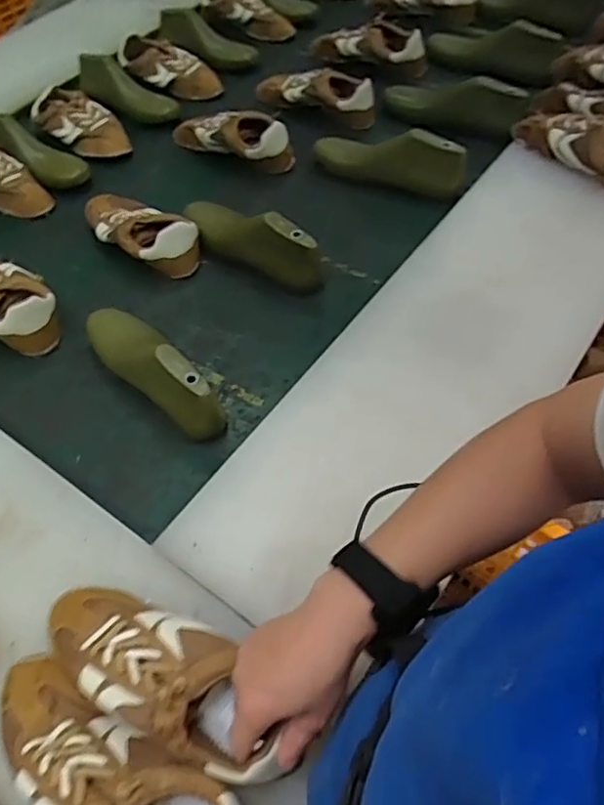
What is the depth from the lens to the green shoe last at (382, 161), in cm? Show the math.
Edges: (314, 145), (468, 180)
Actual size across the view ≈ 26.0 cm
Size in pixels = √((468 − 314)² + (180 − 145)²) = 158 px
Focal length ≈ 610 px
Depth = focal length × actual size / size in pixels = 610 × 26.0 / 158 = 100.4 cm
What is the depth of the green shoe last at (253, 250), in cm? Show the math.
Edges: (184, 208), (322, 273)
Actual size across the view ≈ 22.2 cm
Size in pixels = √((322 − 184)² + (273 − 208)²) = 153 px
Depth = focal length × actual size / size in pixels = 610 × 22.2 / 153 = 88.5 cm
